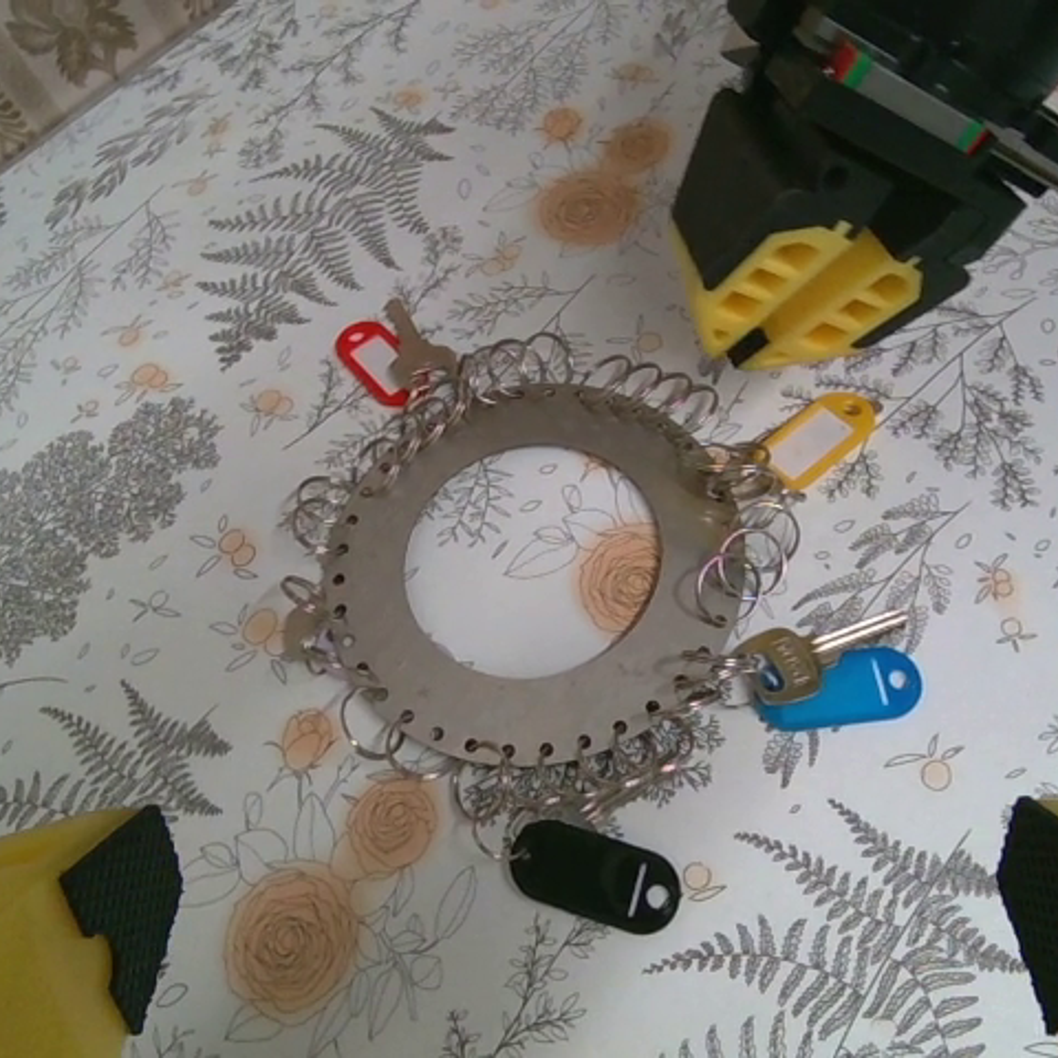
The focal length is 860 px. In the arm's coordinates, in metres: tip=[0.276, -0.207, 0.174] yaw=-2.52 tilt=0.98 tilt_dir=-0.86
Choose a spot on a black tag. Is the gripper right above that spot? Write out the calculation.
Black tag: at (596, 876)
Spot straight below the gripper: (664, 950)
Gap right in the picture ≈ -0.017 m
Gap up in the picture ≈ 0.019 m
Picture right, in the arm's axes = (cos(yaw), sin(yaw)) = (cos(-2.52), sin(-2.52)) = (-0.813, -0.582)
Picture up, in the arm's axes = (-sin(yaw), cos(yaw)) = (0.582, -0.813)
Move = gap right · picture right + gap up · picture up = -0.017 · (-0.813, -0.582) + 0.019 · (0.582, -0.813) = (0.025, -0.006) m
Goal = tip + move = (0.276, -0.207) + (0.025, -0.006) = (0.301, -0.213) m
Distance to move = √(0.025² + (-0.006)²) = 0.026 m
Lined up (within 0.02 m)? 0.026 ≥ 0.02, so no
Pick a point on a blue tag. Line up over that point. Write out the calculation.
Blue tag: at (838, 688)
Spot straight below the gripper: (664, 950)
Gap right in the picture ≈ 0.054 m
Gap up in the picture ≈ 0.067 m
Picture right, in the arm's axes = (cos(yaw), sin(yaw)) = (cos(-2.52), sin(-2.52)) = (-0.813, -0.582)
Picture up, in the arm's axes = (-sin(yaw), cos(yaw)) = (0.582, -0.813)
Move = gap right · picture right + gap up · picture up = 0.054 · (-0.813, -0.582) + 0.067 · (0.582, -0.813) = (-0.005, -0.086) m
Goal = tip + move = (0.276, -0.207) + (-0.005, -0.086) = (0.271, -0.293) m
Distance to move = √((-0.005)² + (-0.086)²) = 0.086 m
Lined up already (within 0.02 m)? 0.086 ≥ 0.02, so no
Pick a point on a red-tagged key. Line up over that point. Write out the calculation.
Red-tagged key: at (371, 360)
Spot straight below the gripper: (664, 950)
Gap right in the picture ≈ -0.102 m
Gap up in the picture ≈ 0.210 m
Picture right, in the arm's axes = (cos(yaw), sin(yaw)) = (cos(-2.52), sin(-2.52)) = (-0.813, -0.582)
Picture up, in the arm's axes = (-sin(yaw), cos(yaw)) = (0.582, -0.813)
Move = gap right · picture right + gap up · picture up = -0.102 · (-0.813, -0.582) + 0.210 · (0.582, -0.813) = (0.205, -0.111) m
Goal = tip + move = (0.276, -0.207) + (0.205, -0.111) = (0.481, -0.318) m
Distance to move = √(0.205² + (-0.111)²) = 0.233 m
Lined up already (within 0.02 m)? 0.233 ≥ 0.02, so no
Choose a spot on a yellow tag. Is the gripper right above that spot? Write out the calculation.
Yellow tag: at (821, 441)
Spot straight below the gripper: (664, 950)
Gap right in the picture ≈ 0.062 m
Gap up in the picture ≈ 0.154 m
Picture right, in the arm's axes = (cos(yaw), sin(yaw)) = (cos(-2.52), sin(-2.52)) = (-0.813, -0.582)
Picture up, in the arm's axes = (-sin(yaw), cos(yaw)) = (0.582, -0.813)
Move = gap right · picture right + gap up · picture up = 0.062 · (-0.813, -0.582) + 0.154 · (0.582, -0.813) = (0.039, -0.161) m
Goal = tip + move = (0.276, -0.207) + (0.039, -0.161) = (0.315, -0.368) m
Distance to move = √(0.039² + (-0.161)²) = 0.166 m
Lined up (within 0.02 m)? 0.166 ≥ 0.02, so no
